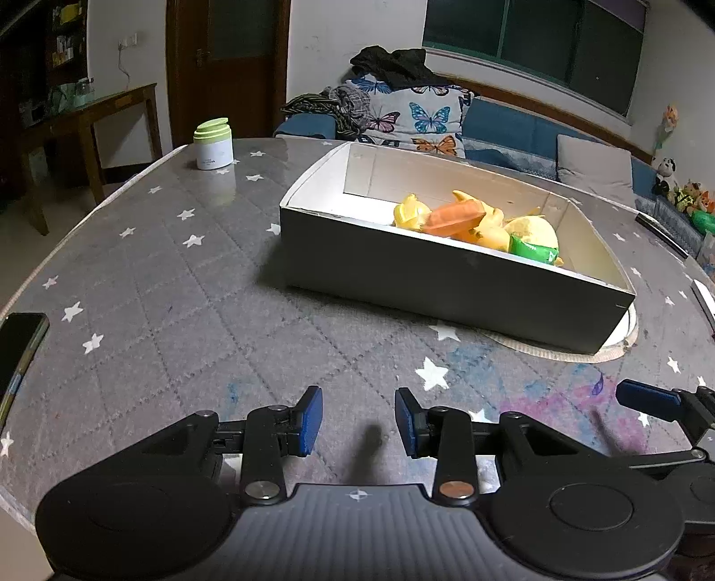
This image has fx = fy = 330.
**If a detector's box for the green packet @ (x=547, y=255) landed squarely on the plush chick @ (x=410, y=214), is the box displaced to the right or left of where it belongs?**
left

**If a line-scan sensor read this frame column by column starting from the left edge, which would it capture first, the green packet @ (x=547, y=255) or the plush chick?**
the plush chick

